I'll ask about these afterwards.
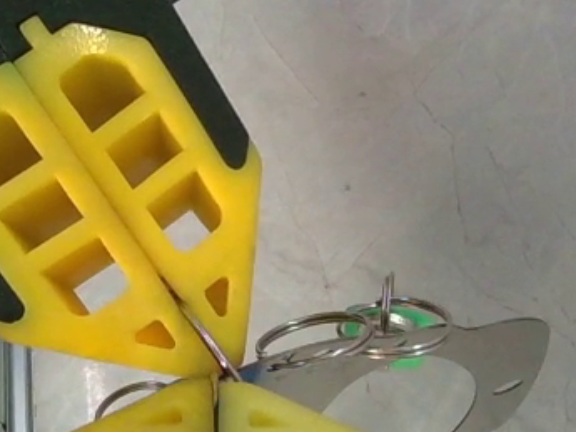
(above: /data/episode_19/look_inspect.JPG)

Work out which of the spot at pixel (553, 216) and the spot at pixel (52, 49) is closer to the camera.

The spot at pixel (52, 49) is the nearer one.

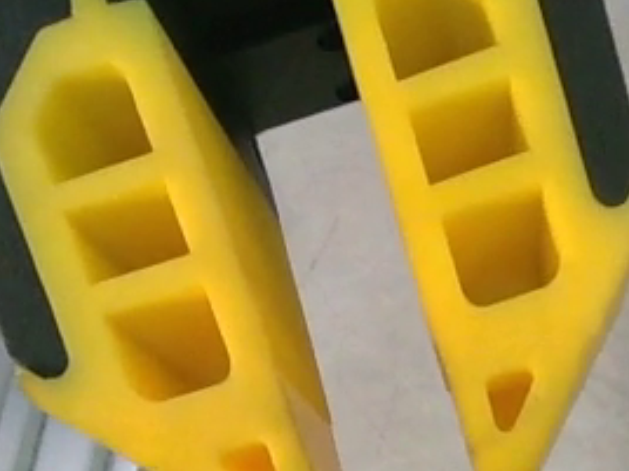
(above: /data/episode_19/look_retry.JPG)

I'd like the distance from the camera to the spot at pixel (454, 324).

It's 92 millimetres away.

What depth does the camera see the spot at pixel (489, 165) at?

100 millimetres from the camera.

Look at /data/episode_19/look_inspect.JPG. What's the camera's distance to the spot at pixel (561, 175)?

That's 326 millimetres.

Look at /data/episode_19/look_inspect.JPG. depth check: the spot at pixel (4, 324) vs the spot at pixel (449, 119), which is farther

The spot at pixel (449, 119) sits farther back.

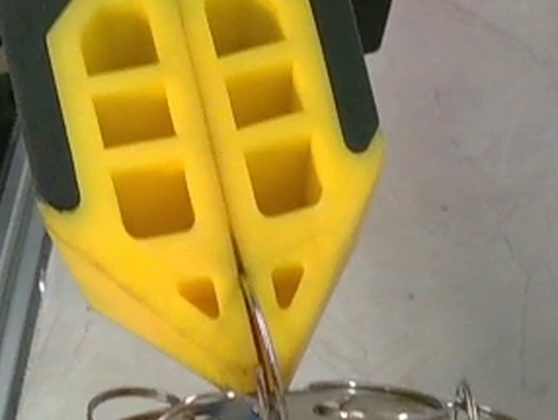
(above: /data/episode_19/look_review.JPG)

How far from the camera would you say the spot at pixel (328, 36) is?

Looks like 113 millimetres.

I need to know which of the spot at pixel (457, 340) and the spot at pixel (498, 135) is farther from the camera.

The spot at pixel (498, 135), I'd say.

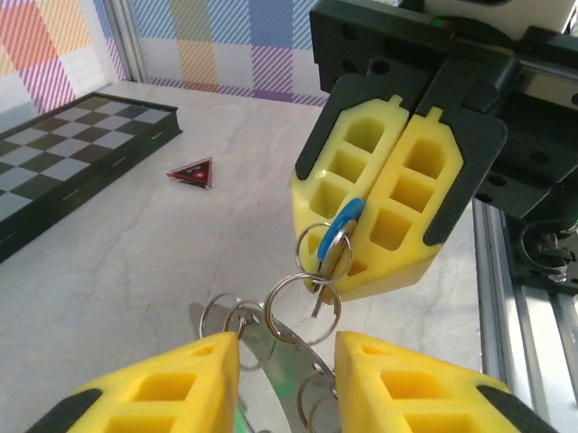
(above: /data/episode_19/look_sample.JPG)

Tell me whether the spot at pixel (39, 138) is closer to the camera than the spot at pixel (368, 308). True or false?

False

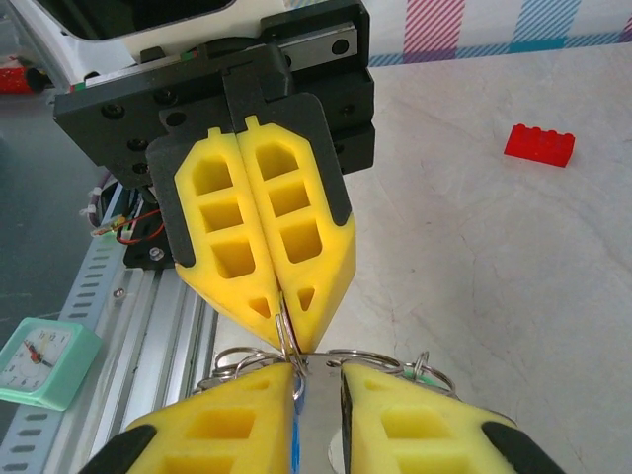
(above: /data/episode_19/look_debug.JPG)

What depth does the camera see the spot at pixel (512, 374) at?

I'd estimate 285 millimetres.

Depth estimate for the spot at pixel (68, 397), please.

I'd say 294 millimetres.

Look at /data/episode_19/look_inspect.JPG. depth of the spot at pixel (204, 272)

The depth is 106 millimetres.

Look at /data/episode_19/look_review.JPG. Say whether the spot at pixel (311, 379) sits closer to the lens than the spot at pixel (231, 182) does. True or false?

False

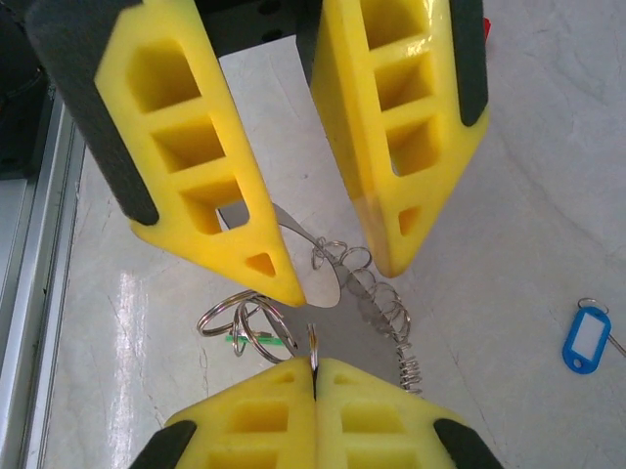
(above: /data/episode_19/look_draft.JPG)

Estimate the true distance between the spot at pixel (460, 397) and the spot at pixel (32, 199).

Around 334 millimetres, point to point.

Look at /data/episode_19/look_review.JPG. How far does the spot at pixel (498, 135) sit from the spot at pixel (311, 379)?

That's roughly 191 millimetres.

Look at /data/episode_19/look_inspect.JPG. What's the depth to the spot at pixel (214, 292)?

I'd estimate 109 millimetres.

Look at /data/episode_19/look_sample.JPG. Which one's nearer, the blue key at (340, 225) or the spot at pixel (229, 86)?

The blue key at (340, 225) is closest.

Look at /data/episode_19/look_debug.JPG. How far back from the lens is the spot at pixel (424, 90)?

Roughly 536 millimetres.

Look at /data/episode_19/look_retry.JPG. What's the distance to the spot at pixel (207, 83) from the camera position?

120 millimetres.

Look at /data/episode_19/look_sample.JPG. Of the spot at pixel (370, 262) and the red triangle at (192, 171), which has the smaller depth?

The spot at pixel (370, 262) is closest.

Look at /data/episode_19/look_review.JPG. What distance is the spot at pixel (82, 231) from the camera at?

Looks like 104 millimetres.

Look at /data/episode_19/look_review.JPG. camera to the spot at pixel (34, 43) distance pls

Close to 106 millimetres.

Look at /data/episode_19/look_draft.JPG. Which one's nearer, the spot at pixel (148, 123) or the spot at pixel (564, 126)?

The spot at pixel (148, 123) is nearer the lens.

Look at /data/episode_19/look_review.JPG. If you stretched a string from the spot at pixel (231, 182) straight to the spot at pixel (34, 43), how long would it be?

34 millimetres

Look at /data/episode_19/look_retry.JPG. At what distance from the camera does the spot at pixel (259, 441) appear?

Around 94 millimetres.

